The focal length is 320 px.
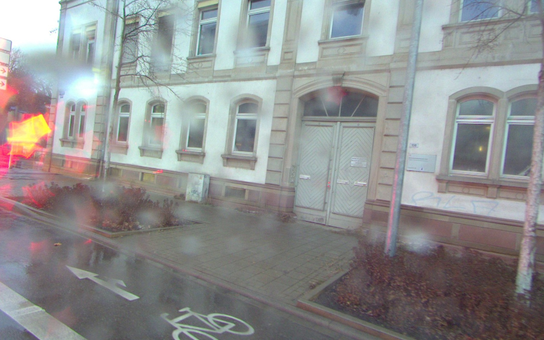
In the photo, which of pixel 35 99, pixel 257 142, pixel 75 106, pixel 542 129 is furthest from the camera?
pixel 75 106

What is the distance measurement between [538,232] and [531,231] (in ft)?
0.40

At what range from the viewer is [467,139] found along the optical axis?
7926mm

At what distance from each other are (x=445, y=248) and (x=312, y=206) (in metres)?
3.92

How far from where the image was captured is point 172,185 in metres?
12.9

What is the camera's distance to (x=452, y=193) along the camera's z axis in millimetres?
7838

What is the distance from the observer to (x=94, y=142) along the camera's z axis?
15.7 meters

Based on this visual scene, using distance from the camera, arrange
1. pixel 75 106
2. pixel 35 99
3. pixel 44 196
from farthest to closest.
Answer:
pixel 75 106
pixel 35 99
pixel 44 196

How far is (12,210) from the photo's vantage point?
767 cm

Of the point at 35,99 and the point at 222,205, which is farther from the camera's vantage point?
the point at 35,99

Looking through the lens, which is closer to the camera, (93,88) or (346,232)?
(346,232)

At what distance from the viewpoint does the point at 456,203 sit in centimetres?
778

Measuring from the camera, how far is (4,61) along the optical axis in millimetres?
14290

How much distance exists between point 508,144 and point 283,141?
230 inches

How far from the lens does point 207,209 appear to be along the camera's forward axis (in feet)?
35.1

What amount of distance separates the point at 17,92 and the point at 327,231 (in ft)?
50.4

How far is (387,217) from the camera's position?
8.46 meters

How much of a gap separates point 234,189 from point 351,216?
4.48 meters

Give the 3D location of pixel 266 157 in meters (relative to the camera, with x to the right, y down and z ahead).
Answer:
(-0.18, -0.39, 10.68)

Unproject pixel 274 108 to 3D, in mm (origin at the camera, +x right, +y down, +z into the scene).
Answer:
(86, -1954, 10519)

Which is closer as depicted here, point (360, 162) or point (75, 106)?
point (360, 162)

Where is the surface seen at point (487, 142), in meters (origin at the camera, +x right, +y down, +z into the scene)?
(5.17, -0.64, 7.72)

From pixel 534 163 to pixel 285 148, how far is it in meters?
6.29
